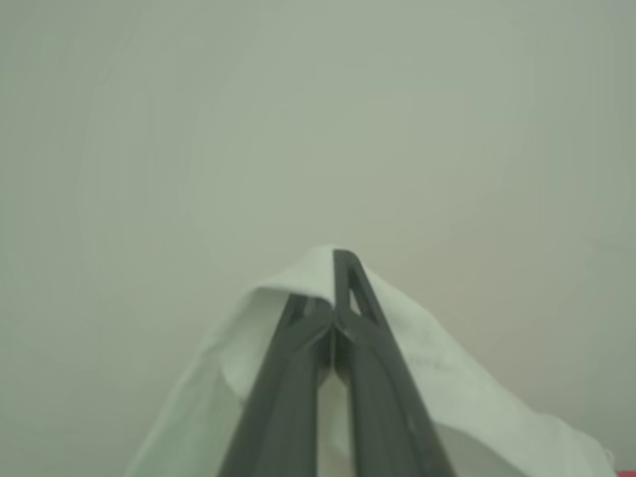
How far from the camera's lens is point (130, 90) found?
237mm

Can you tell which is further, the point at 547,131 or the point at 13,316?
the point at 547,131

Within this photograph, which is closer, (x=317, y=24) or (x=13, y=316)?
(x=13, y=316)

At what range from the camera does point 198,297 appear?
0.26m

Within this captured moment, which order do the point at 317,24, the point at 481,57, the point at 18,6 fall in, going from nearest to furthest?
the point at 18,6, the point at 317,24, the point at 481,57

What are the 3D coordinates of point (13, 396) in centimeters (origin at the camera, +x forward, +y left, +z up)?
(22.5, 16.9, -8.8)

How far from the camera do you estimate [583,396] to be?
0.42 m

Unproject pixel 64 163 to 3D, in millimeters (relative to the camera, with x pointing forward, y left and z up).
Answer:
(227, 143, 42)

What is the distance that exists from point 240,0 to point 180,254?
0.18 metres

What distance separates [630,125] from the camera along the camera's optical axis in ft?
1.31

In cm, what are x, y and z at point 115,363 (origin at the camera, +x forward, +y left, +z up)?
(24.3, 12.0, -7.4)

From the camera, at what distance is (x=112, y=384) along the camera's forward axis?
0.799 feet

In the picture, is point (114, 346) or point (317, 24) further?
point (317, 24)

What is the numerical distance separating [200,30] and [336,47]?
100 millimetres

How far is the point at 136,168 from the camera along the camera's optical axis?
0.791ft

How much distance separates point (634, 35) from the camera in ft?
1.26

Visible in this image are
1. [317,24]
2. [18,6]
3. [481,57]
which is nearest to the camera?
[18,6]

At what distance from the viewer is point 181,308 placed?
0.26 meters

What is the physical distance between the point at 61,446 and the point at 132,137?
0.603 ft

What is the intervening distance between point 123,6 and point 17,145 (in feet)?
0.33

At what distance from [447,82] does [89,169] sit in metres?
0.28

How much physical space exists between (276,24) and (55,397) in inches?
10.75

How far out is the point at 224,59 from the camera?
0.841 ft
